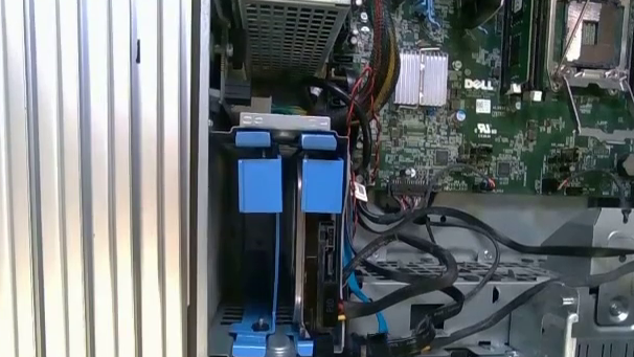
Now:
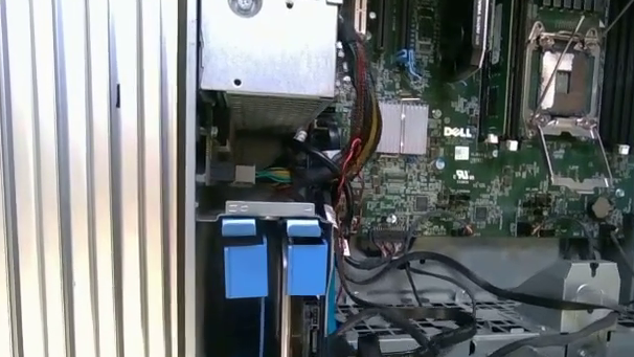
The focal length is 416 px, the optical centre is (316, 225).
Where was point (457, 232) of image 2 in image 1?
[479, 187]
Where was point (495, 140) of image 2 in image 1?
[518, 90]
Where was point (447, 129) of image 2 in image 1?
[467, 81]
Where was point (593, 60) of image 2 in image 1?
[623, 10]
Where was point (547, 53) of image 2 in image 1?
[573, 3]
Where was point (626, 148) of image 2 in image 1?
out of view
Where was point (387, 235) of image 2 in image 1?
[406, 188]
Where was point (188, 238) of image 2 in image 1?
[202, 143]
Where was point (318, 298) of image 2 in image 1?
[334, 218]
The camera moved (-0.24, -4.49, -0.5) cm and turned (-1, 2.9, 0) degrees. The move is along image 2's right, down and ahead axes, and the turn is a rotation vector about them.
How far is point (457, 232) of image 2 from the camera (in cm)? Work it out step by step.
Same point in image 1: (479, 187)
Lens distortion: small
With the camera's turn undone = (479, 187) rotated by (1, -2.9, 0) degrees = (455, 180)
Parallax in y = 180 - 232 = -52 px
Pixels from centre = 180 - 225 = -45 px
Depth = (focal length * move down - pixels from centre * move ahead) / parallax = (416 * (-4.49) - (-45) * (-0.5)) / (-52) = (-1867.84 - 22.5) / (-52) = -1890.34 / (-52) = 36.4 cm
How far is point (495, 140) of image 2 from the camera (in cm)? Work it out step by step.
Same point in image 1: (518, 90)
Lens distortion: small
With the camera's turn undone = (518, 90) rotated by (1, -2.9, 0) degrees = (494, 85)
Parallax in y = 85 - 140 = -55 px
Pixels from centre = 85 - 225 = -140 px
Depth = (focal length * move down - pixels from centre * move ahead) / parallax = (416 * (-4.49) - (-140) * (-0.5)) / (-55) = (-1867.84 - 70) / (-55) = -1937.84 / (-55) = 35.2 cm
